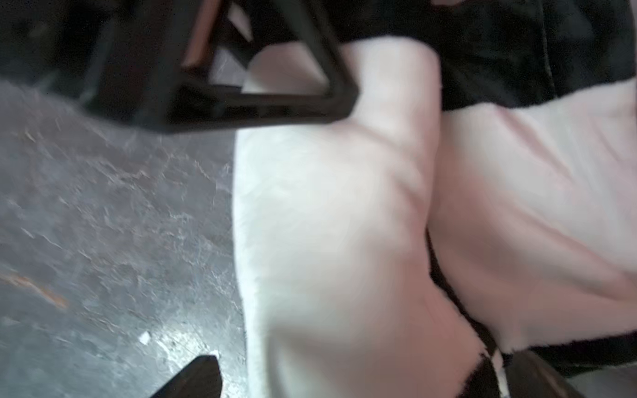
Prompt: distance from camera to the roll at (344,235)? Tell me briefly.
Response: Looks like 11.6 centimetres.

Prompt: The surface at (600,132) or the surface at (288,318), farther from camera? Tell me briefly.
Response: the surface at (600,132)

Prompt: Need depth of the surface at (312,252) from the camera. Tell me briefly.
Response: About 11.6 centimetres from the camera.

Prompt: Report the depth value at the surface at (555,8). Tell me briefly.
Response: Roughly 16.8 centimetres from the viewpoint.

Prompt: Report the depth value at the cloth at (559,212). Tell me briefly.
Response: 16.3 centimetres from the camera.

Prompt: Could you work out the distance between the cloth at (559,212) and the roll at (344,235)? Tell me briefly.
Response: Just about 13.7 centimetres.

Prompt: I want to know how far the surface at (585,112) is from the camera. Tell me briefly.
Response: 16.4 centimetres.

